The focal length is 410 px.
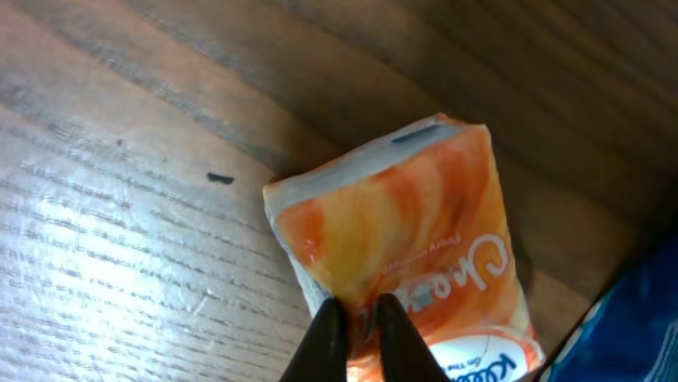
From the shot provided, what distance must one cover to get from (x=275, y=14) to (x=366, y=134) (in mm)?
37

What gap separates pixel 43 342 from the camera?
11.0cm

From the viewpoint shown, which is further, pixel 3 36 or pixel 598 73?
pixel 598 73

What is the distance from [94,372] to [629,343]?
157mm

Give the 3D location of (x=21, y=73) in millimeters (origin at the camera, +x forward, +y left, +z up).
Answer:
(91, 70, 26)

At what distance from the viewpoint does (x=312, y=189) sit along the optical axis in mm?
93

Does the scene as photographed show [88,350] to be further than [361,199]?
Yes

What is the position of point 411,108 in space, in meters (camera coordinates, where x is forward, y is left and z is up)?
(0.109, -0.020, 0.022)

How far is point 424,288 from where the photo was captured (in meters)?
0.10

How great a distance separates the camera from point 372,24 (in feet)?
0.33

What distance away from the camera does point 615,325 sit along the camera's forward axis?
5.06 inches

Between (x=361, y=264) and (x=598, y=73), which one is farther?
(x=598, y=73)

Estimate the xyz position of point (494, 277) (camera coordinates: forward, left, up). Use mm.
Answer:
(99, -38, -21)

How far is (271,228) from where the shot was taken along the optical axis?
0.11 m

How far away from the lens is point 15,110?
93 mm

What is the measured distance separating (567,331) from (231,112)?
134mm

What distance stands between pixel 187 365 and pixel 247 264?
0.04m

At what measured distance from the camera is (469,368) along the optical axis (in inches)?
4.10

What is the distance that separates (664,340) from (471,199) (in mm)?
80

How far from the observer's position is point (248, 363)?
0.12m
